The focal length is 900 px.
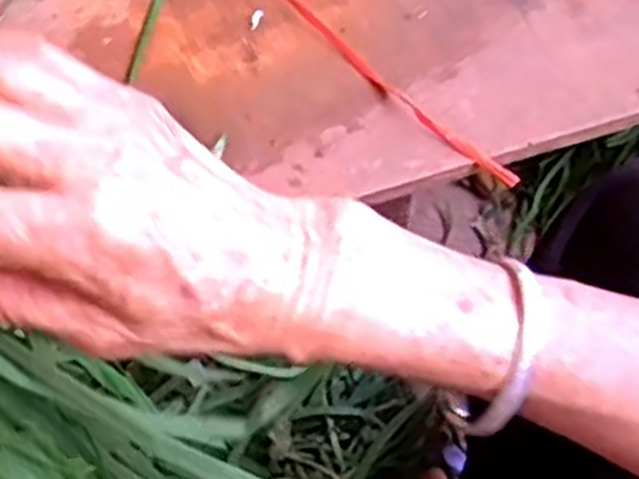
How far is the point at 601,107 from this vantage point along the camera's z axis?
0.541m

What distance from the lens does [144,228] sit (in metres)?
0.244

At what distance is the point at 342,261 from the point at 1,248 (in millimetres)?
106

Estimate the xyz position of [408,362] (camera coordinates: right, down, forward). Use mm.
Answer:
(27, 38, 290)

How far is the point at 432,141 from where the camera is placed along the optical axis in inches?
20.56

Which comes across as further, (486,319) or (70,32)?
(70,32)

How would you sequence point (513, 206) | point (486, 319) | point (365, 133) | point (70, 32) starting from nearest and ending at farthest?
point (486, 319)
point (365, 133)
point (70, 32)
point (513, 206)

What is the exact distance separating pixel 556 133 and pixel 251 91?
178 millimetres

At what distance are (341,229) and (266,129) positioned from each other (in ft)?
0.818

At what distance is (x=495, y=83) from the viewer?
0.550 metres

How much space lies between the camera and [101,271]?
0.787 ft

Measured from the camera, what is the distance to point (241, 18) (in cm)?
58.2

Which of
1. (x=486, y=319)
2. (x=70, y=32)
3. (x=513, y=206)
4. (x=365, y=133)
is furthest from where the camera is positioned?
(x=513, y=206)

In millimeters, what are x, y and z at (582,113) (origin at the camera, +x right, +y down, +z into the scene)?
(149, -73, 537)

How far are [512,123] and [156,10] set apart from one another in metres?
0.243

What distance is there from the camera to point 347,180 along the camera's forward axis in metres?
0.510

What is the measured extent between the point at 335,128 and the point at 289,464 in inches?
11.08

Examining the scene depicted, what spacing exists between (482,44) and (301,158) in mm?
143

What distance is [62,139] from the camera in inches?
9.47

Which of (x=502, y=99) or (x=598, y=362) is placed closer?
(x=598, y=362)

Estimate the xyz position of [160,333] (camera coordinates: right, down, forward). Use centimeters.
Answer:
(-4.7, 2.7, 26.3)

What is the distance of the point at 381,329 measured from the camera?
0.285 meters
